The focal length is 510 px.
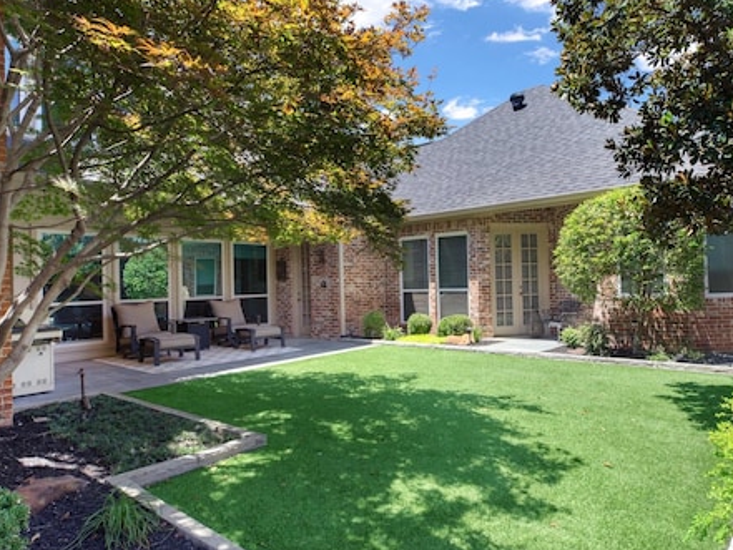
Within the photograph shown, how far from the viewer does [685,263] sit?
8333 millimetres

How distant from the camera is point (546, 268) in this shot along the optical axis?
40.2 ft

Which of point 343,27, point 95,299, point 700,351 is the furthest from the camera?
point 95,299

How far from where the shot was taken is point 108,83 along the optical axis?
4.28 m

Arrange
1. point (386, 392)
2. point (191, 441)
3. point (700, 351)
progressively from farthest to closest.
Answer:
point (700, 351)
point (386, 392)
point (191, 441)

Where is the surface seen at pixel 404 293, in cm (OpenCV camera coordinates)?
(103, 49, 1359)

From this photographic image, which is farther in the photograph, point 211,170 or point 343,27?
point 211,170

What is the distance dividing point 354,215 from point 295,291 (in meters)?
8.79

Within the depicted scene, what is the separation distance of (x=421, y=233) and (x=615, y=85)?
751 cm

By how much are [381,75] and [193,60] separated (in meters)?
1.73

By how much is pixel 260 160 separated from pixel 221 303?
8.13 meters

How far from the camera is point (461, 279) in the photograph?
40.5 ft

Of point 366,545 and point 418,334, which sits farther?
point 418,334

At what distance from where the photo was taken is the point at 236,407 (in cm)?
639

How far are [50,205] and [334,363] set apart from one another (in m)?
5.13

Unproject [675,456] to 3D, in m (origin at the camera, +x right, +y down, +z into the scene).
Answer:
(2.70, 1.58, 4.33)

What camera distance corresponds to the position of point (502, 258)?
1216 cm

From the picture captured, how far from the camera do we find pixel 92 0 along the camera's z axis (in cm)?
360

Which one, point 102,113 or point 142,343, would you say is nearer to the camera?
point 102,113

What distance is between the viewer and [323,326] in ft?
44.5

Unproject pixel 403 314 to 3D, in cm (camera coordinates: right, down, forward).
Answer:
(99, 107, 1359)

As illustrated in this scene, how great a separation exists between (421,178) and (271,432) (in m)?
11.1

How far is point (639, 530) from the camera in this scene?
309 centimetres
